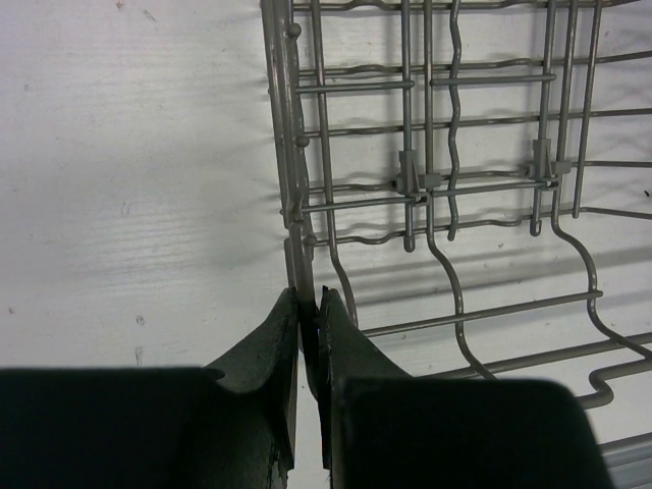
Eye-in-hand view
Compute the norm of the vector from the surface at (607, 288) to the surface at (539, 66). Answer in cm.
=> 16.3 cm
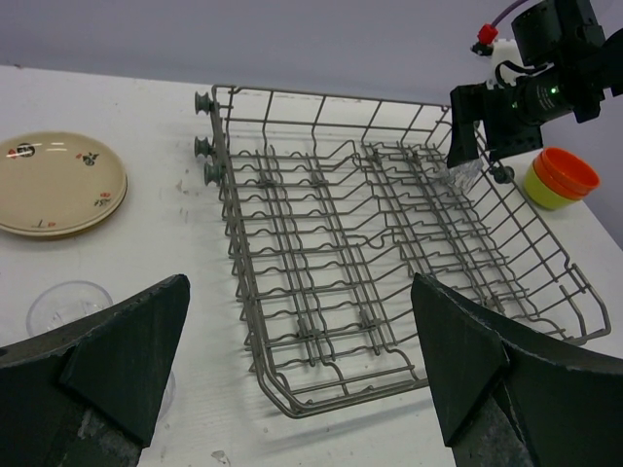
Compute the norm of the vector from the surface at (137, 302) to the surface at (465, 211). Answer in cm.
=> 62.3 cm
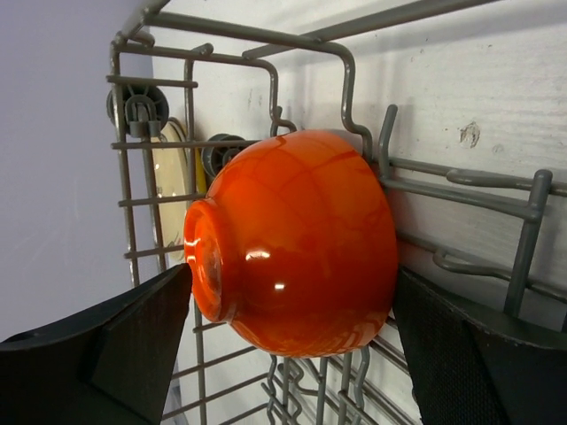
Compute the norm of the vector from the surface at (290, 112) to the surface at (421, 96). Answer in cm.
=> 9.2 cm
